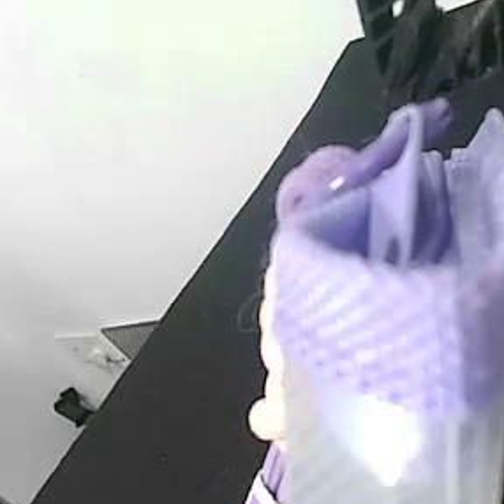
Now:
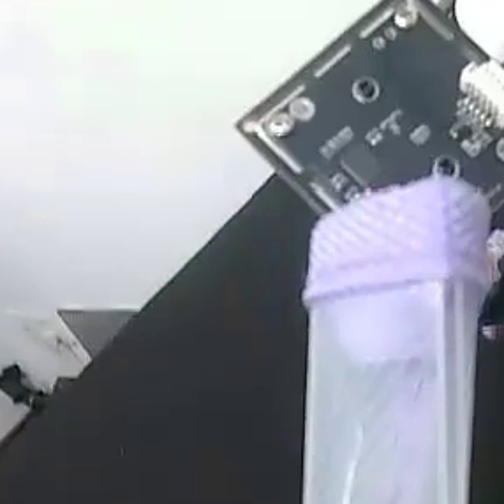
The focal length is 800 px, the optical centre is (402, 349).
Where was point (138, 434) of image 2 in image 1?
[166, 442]
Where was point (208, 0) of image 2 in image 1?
out of view
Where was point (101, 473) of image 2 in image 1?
[136, 488]
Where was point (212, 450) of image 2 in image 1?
[240, 446]
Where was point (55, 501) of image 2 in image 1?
out of view
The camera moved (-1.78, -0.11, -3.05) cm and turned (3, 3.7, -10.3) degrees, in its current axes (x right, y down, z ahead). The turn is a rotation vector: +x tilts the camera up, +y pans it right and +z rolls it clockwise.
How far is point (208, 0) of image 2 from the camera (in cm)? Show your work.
Match in image 1: out of view, so can't triangulate
Depth by eye ≈ 102.1 cm
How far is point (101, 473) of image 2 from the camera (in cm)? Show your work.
Match in image 1: (136, 488)
Lens distortion: small
Without the rotation = (136, 488) rotated by (-3, -3.7, 10.3) degrees = (49, 479)
Disparity in x = 49 - 101 = -52 px
Pixels from centre = 49 - 402 = -353 px
Depth = (focal length · move right - pixels from centre · move ahead) / disparity = (800 · (-1.78) - (-353) · (-3.05)) / (-52) = (-1424 - 1076.65) / (-52) = -2500.65 / (-52) = 48.1 cm
